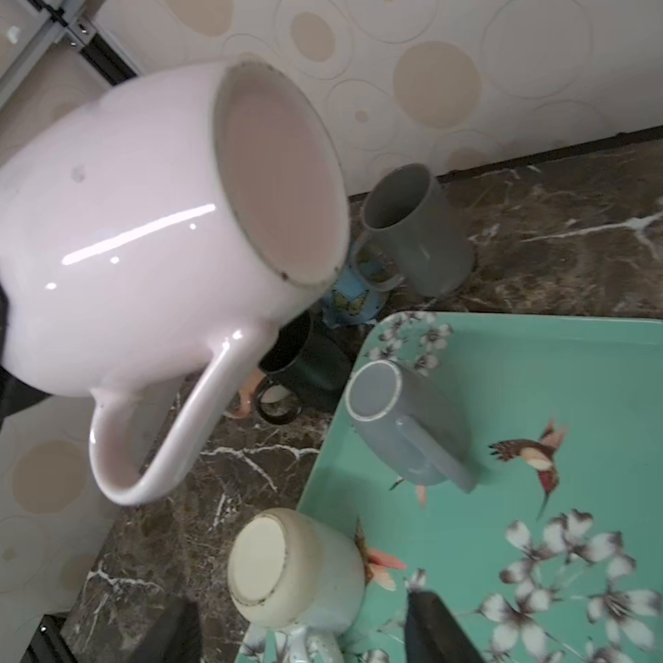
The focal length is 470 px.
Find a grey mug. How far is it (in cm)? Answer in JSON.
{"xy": [408, 421], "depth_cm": 35.7}
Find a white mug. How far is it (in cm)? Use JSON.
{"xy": [162, 224], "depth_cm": 10.0}
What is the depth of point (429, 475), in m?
0.405
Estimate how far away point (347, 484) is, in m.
0.475
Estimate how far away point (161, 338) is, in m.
0.117
